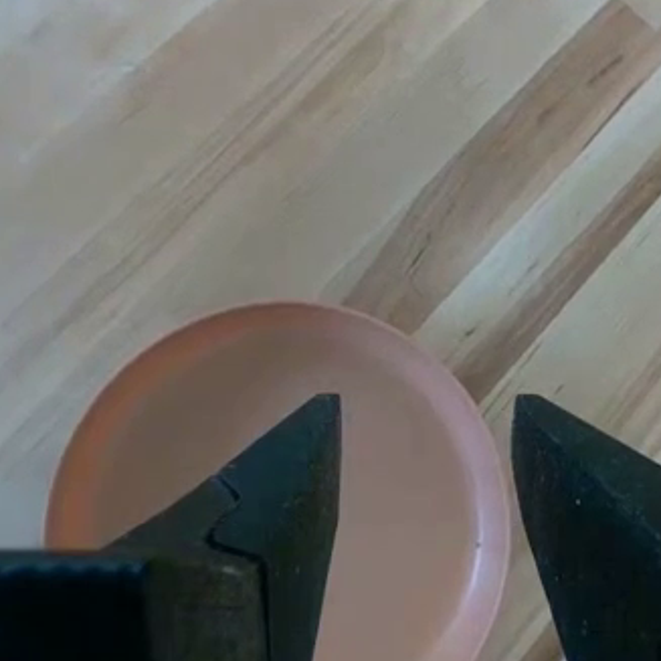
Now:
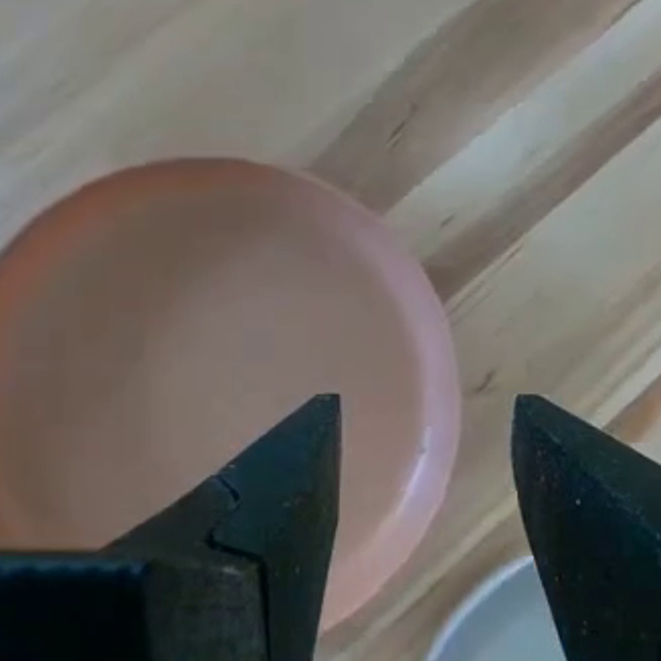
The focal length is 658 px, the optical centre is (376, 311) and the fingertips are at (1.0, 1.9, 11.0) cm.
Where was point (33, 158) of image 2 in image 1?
[108, 324]
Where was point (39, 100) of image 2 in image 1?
[110, 275]
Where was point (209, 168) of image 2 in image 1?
[256, 312]
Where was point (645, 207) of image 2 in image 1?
[643, 296]
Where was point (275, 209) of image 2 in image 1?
[315, 339]
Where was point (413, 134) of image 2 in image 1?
[430, 260]
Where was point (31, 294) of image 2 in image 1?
[116, 441]
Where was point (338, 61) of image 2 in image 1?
[357, 209]
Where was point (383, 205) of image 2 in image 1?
[410, 325]
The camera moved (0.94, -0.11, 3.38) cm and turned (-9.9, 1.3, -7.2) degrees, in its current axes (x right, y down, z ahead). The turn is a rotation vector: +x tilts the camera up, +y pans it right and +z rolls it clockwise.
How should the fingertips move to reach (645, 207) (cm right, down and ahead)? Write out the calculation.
Match in image 1: (643, 296)
Lens distortion: small
Corrected for the turn = (643, 296) rotated by (9.9, -1.3, 7.2) degrees = (636, 215)
Disparity in x = 636 - 645 = -9 px, too small to triangulate
Estimated depth: about 28.6 cm
Right of the camera = (x - centre x) * depth / focal length = (645 - 376) * 28.6 / 658 = 11.7 cm
Down from the camera = (y - centre y) * depth / focal length = (207 - 311) * 28.6 / 658 = -4.5 cm
From the fingertips = (right, down, depth) - fingertips = (11.7, -4.5, 28.6) - (1.0, 1.9, 11.0) = (10.7, -6.4, 17.6) cm
Would the fingertips close on that exact spot? no
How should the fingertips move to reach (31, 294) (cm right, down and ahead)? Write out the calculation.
Match in image 1: (116, 441)
Lens distortion: small
Corrected for the turn = (116, 441) rotated by (9.9, -1.3, 7.2) degrees = (95, 292)
Disparity in x = 95 - 31 = 64 px
Pixels from centre = 95 - 376 = -281 px
Depth = (focal length * move right - pixels from centre * move ahead) / disparity = (658 * 0.94 - (-281) * 3.38) / 64 = (618.52 - (-949.78)) / 64 = 1568.3 / 64 = 24.5 cm
Right of the camera: about -13.0 cm
Down from the camera: about -0.7 cm
From the fingertips = (right, down, depth) - fingertips = (-13.0, -0.7, 24.5) - (1.0, 1.9, 11.0) = (-14.0, -2.6, 13.5) cm
Would the fingertips close on that exact spot? no
